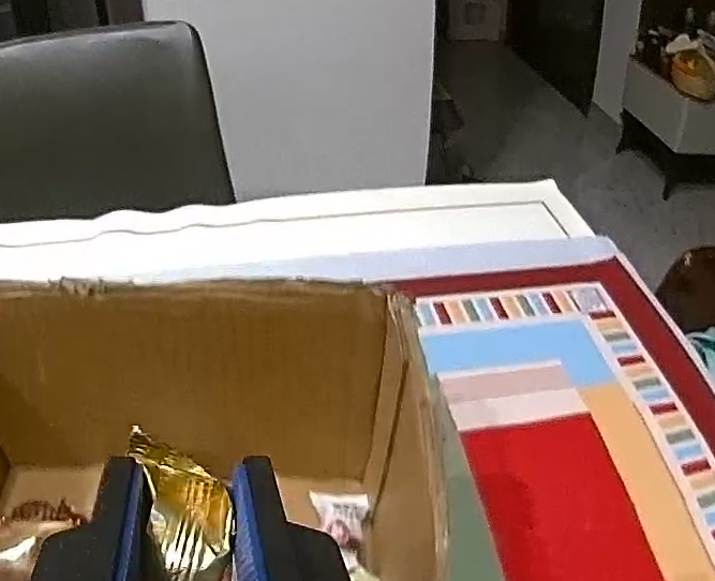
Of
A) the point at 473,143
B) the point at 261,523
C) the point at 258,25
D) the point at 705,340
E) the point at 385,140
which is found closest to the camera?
the point at 261,523

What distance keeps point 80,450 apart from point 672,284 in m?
0.62

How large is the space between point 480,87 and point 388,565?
2.82 m

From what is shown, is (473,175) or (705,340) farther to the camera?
(473,175)

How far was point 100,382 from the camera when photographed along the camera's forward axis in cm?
31.4

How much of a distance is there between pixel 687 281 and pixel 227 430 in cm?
56.4

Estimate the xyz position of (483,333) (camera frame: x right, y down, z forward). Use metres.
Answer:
(0.097, 0.032, 0.497)

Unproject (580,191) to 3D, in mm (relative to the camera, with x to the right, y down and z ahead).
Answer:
(775, -329, 2161)

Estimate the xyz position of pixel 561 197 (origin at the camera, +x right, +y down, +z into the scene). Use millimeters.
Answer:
(217, -94, 668)

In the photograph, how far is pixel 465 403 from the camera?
0.44 metres

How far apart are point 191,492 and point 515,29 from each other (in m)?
3.56

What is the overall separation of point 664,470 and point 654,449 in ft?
0.06

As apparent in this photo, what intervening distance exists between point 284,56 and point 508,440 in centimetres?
105.0

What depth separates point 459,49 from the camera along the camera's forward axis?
128.29 inches

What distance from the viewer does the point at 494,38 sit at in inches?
132.36

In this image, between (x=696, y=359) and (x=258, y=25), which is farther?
(x=258, y=25)

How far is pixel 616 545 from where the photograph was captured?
354 millimetres

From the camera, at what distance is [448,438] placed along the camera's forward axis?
41.5 centimetres

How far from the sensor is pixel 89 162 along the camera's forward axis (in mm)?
798

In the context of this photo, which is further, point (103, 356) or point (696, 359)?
point (696, 359)

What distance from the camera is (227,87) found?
50.57 inches

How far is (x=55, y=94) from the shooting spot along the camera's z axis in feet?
2.52

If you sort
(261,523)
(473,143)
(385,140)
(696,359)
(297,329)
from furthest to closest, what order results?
(473,143)
(385,140)
(696,359)
(297,329)
(261,523)
